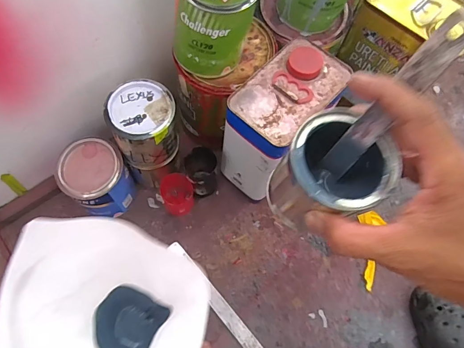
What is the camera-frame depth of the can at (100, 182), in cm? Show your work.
Opposite edges: (55, 178), (133, 178)
Real span across the view ≈ 13.8 cm
Apparent span = 133 − 55 = 78 px
Focal length ≈ 360 px
Depth = focal length × real span / apparent span = 360 × 13.8 / 78 = 63.7 cm
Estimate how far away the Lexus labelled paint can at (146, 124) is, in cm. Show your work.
Opposite edges: (141, 79), (141, 169)
Real span across the view ≈ 14.3 cm
Apparent span = 169 − 79 = 90 px
Depth = focal length × real span / apparent span = 360 × 14.3 / 90 = 57.2 cm
